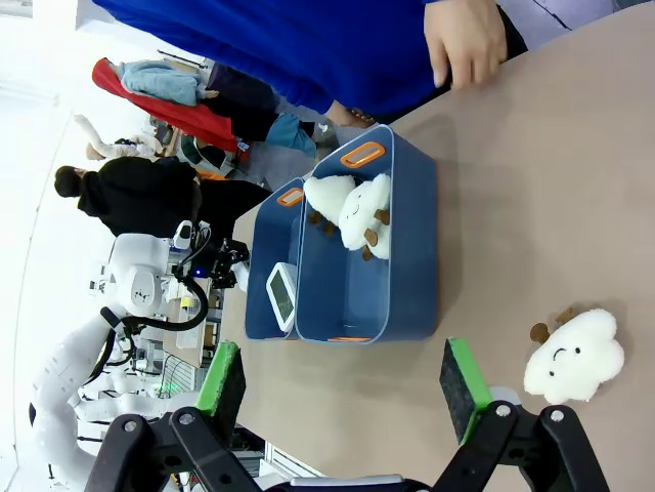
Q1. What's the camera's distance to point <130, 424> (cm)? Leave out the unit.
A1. 8.4

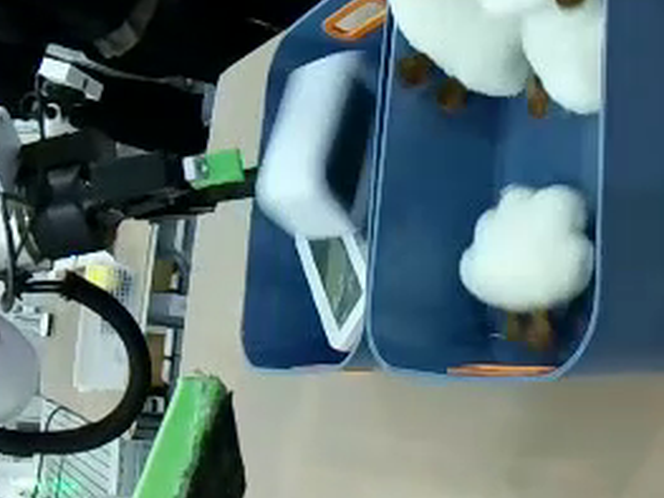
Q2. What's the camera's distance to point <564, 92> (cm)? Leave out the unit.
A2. 47.6

